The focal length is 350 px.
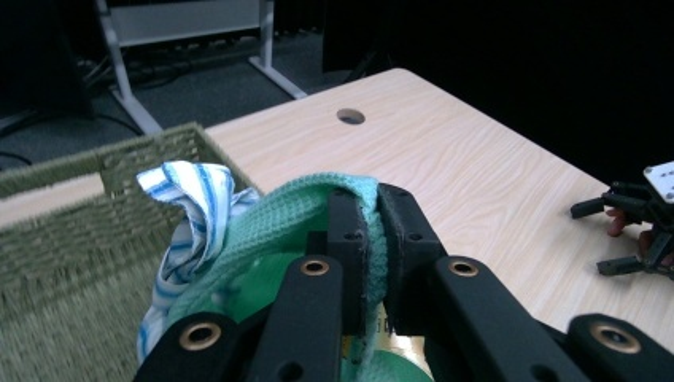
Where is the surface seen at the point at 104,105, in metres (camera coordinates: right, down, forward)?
(-1.046, -0.383, 1.536)

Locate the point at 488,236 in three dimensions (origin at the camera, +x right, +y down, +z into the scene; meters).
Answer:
(0.196, 0.058, 0.444)

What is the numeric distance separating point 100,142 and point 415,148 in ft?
4.463

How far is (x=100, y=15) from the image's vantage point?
1294mm

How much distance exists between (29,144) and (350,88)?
1.371 meters

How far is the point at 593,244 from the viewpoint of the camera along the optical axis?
0.468 meters

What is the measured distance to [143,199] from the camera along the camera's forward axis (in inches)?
13.01

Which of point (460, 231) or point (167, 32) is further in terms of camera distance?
point (167, 32)

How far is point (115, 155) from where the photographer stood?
0.284 meters

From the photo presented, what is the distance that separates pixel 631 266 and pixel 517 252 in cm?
12.6

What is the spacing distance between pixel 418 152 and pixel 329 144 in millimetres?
143

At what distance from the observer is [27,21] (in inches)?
42.90

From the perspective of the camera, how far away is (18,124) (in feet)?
4.419

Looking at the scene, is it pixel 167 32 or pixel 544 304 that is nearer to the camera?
pixel 544 304

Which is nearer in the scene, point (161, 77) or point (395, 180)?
point (395, 180)

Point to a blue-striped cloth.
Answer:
[194, 204]

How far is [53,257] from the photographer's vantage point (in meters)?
0.306

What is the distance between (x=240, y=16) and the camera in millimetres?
1737
